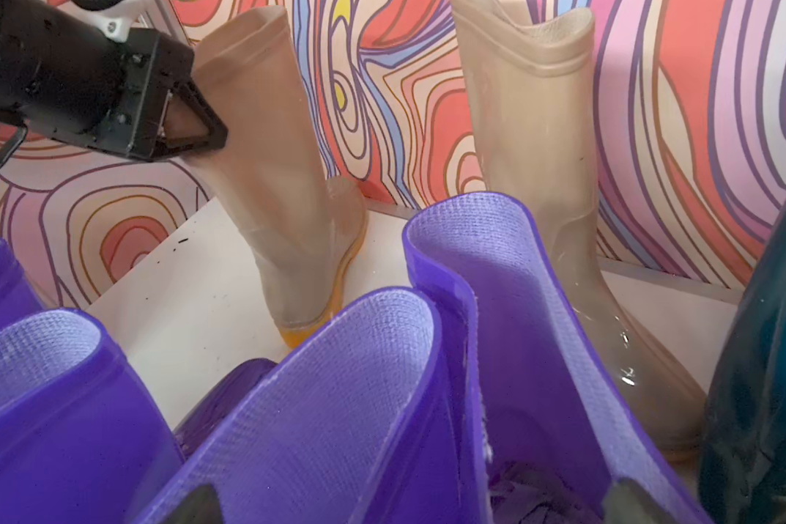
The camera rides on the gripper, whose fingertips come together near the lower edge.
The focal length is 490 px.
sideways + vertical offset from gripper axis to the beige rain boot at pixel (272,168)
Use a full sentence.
Move the gripper 0.119 metres to the left and 0.048 metres down.

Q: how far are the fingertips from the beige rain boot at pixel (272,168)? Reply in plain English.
Distance from the fingertips to the beige rain boot at pixel (272,168): 0.334 metres.

